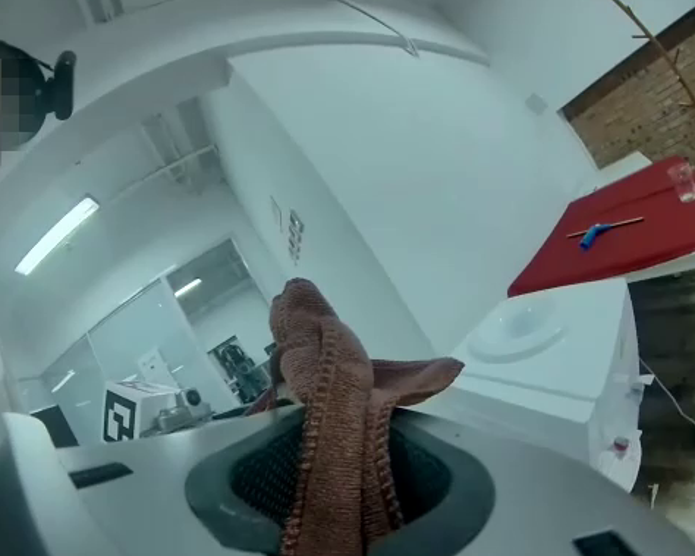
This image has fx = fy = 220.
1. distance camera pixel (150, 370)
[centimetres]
Its depth is about 178.7 centimetres.
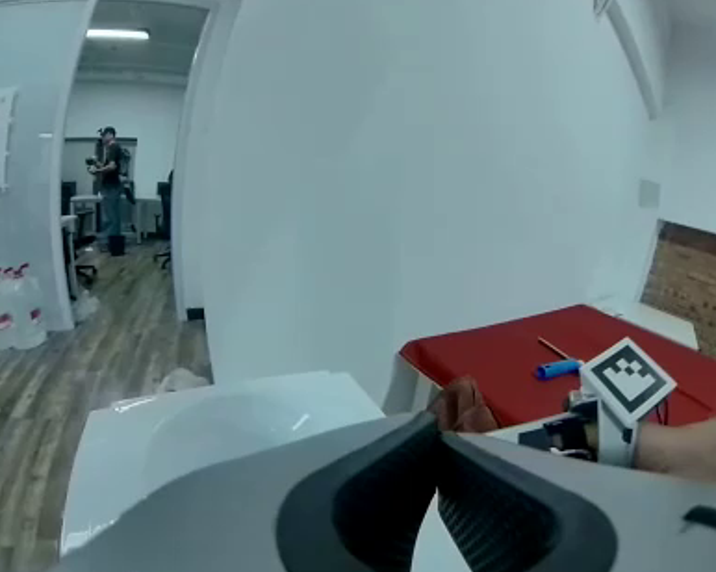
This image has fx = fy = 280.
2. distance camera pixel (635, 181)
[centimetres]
Its depth is about 114.8 centimetres.
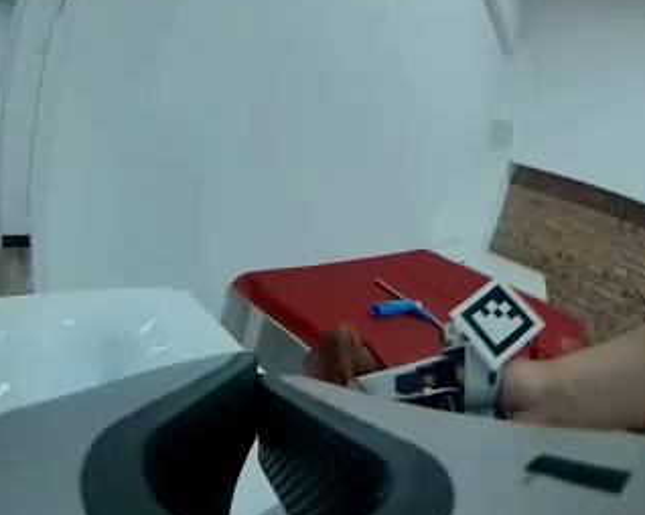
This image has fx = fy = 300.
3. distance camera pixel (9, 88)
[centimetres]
Its depth is about 110.7 centimetres.
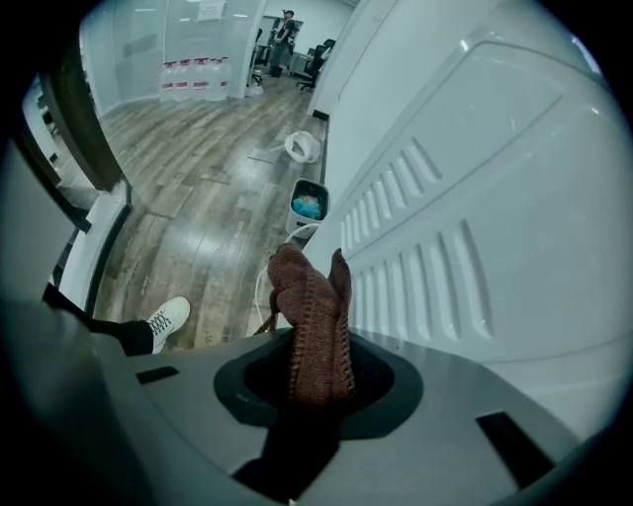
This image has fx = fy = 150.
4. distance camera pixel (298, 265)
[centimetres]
Its depth is about 10.8 centimetres.
